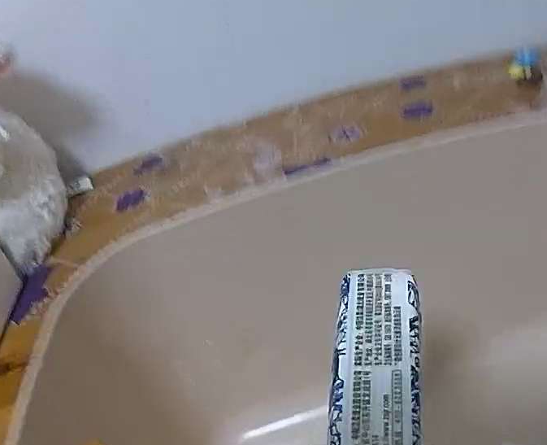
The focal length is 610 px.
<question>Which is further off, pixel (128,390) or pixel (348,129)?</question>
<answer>Pixel (348,129).</answer>
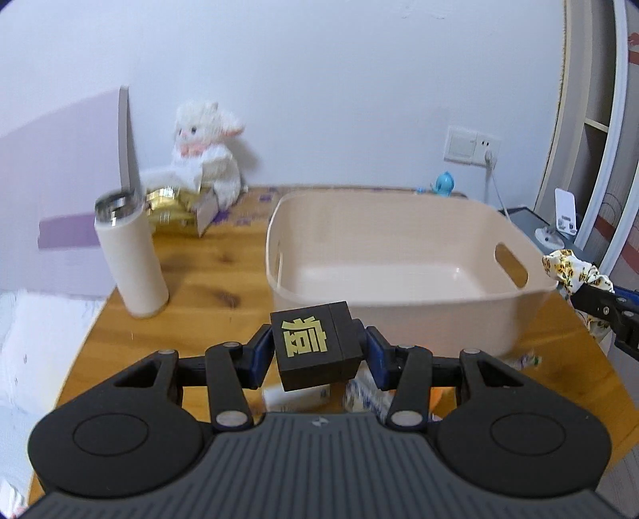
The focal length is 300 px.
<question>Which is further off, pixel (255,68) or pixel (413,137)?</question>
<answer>Pixel (413,137).</answer>
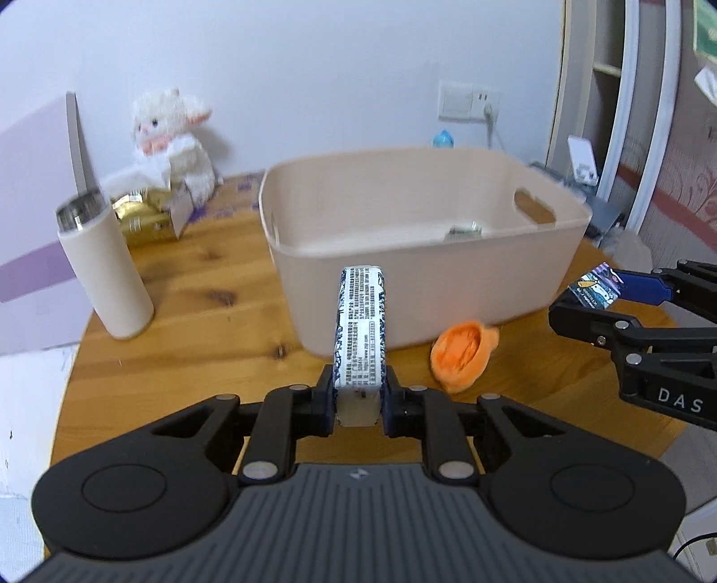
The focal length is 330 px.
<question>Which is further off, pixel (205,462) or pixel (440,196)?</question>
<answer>Pixel (440,196).</answer>
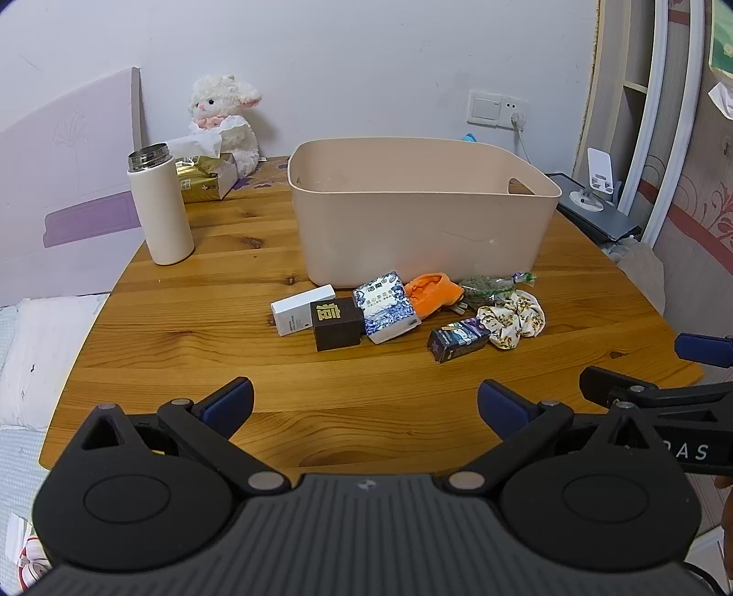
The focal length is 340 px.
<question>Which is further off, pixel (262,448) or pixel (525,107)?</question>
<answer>Pixel (525,107).</answer>
